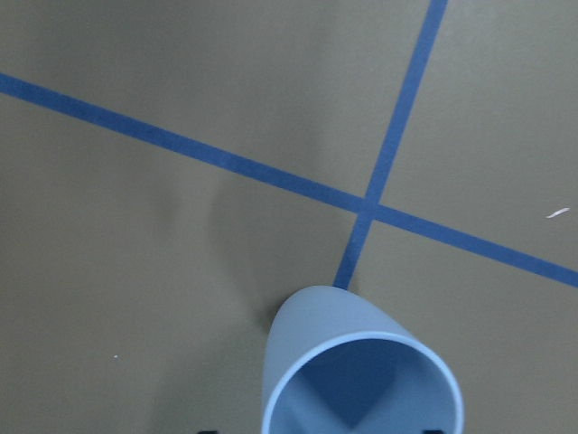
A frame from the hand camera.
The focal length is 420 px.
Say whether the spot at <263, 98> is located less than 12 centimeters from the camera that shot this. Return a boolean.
false

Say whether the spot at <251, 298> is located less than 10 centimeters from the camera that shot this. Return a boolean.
false

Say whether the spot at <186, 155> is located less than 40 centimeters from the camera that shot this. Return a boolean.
true

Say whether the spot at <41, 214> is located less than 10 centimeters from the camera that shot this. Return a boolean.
false

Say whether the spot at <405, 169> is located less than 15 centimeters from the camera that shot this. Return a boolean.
false

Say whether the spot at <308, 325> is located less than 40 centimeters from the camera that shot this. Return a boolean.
true

